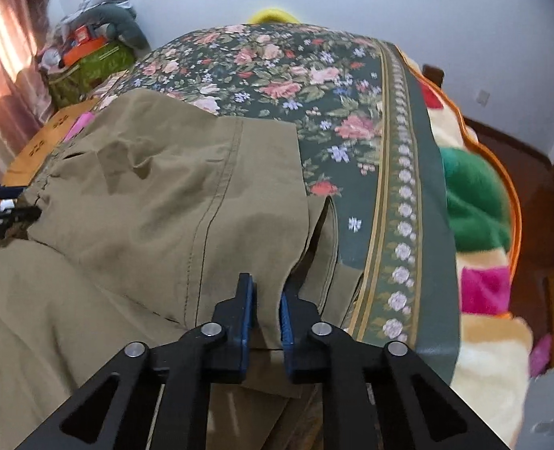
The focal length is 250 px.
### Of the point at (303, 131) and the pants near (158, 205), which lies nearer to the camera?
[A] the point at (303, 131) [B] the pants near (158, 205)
[B]

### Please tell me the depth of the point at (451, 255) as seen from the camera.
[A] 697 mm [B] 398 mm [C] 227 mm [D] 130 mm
[D]

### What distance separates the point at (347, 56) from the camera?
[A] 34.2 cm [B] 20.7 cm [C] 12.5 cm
[A]

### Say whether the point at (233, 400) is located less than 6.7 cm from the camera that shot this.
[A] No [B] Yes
[A]

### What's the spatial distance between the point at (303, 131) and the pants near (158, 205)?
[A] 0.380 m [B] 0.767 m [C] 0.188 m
[C]

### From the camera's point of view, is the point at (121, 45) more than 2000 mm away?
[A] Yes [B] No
[B]

